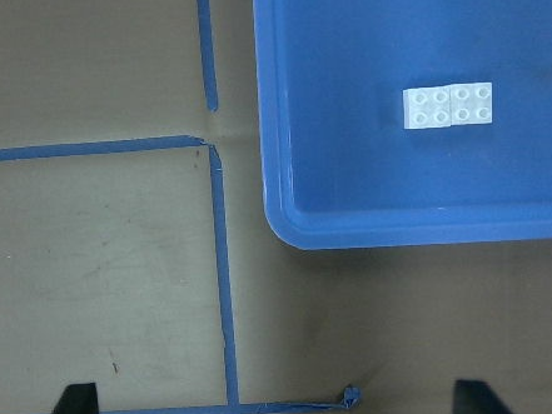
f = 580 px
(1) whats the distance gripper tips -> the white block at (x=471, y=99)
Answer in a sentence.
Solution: From the end effector fingertips to the white block at (x=471, y=99) it is 36.6 cm.
